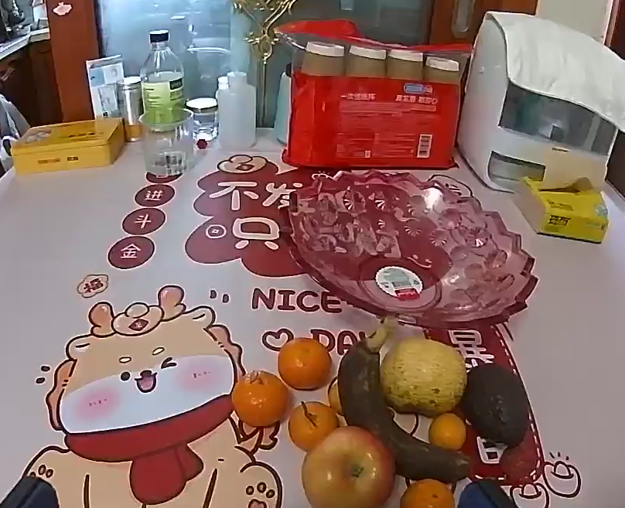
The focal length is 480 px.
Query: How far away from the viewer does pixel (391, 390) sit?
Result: roughly 36.6cm
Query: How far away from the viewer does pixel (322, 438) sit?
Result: roughly 33.5cm
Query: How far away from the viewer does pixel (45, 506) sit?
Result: roughly 8.6cm
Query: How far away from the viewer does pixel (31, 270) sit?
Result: roughly 49.7cm
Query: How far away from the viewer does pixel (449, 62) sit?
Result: roughly 71.6cm
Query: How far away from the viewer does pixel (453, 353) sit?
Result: roughly 36.8cm
